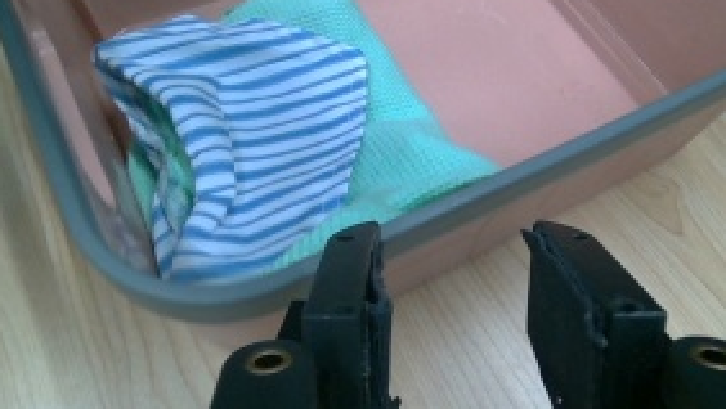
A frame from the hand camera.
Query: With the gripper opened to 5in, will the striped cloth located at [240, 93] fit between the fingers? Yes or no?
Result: Yes
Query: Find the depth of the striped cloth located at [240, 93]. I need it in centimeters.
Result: 21.6cm
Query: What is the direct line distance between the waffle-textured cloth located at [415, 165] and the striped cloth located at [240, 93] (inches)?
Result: 2.9in
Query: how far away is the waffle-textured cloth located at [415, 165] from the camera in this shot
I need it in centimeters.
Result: 21.5cm
